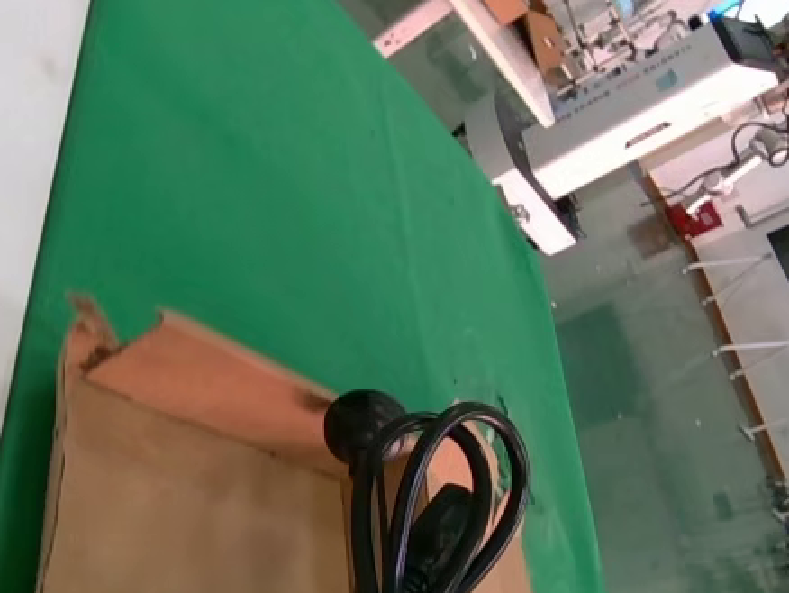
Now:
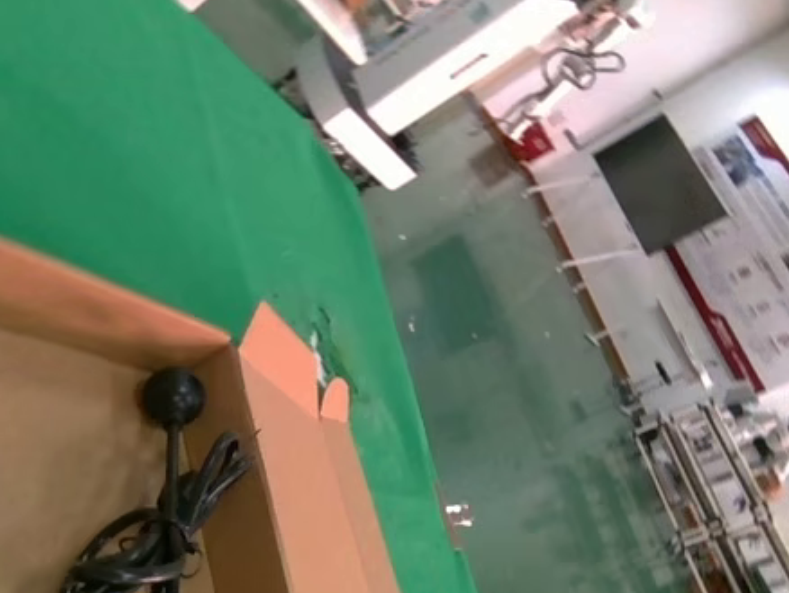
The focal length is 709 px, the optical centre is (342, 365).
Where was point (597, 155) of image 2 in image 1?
[771, 236]
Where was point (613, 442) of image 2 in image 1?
[761, 548]
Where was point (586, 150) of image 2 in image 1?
[759, 229]
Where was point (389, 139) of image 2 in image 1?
[553, 203]
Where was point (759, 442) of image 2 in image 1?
out of view
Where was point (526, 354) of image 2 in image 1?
[672, 440]
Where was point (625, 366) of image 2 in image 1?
[783, 467]
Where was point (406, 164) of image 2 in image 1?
[567, 230]
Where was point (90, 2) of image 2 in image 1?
[295, 46]
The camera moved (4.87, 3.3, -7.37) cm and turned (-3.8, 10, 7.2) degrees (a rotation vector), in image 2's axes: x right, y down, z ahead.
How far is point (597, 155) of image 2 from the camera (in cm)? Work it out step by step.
Same point in image 1: (771, 236)
Lens distortion: small
Without the rotation = (771, 236) rotated by (3.8, -10, -7.2) degrees = (602, 157)
Disparity in x = 602 - 597 = 5 px, too small to triangulate
Estimated depth ≈ 736.5 cm
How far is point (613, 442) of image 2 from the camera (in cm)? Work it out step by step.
Same point in image 1: (761, 548)
Lens distortion: small
Without the rotation = (761, 548) rotated by (3.8, -10, -7.2) degrees = (619, 445)
Disparity in x = 619 - 613 = 6 px, too small to triangulate
Estimated depth ≈ 603.1 cm
